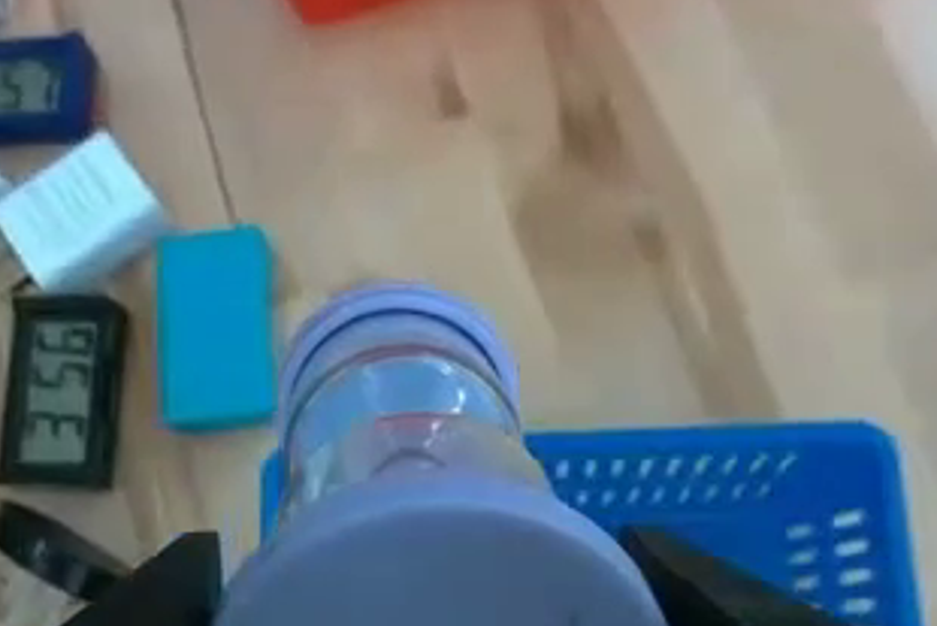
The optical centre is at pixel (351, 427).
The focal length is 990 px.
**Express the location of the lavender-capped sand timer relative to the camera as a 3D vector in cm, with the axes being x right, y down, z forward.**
(0.8, 1.6, 8.7)

